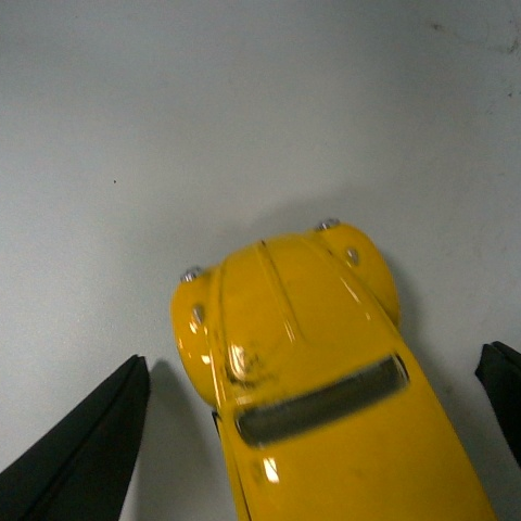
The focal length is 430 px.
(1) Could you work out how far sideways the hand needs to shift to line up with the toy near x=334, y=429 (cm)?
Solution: From here, 0.5 cm to the right.
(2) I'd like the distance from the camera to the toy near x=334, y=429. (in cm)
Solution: Roughly 7.4 cm.
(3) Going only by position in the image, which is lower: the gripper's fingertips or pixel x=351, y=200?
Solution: In the image, the gripper's fingertips appear lower than pixel x=351, y=200.
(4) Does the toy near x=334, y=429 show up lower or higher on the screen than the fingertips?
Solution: The toy near x=334, y=429 is lower in the photo.
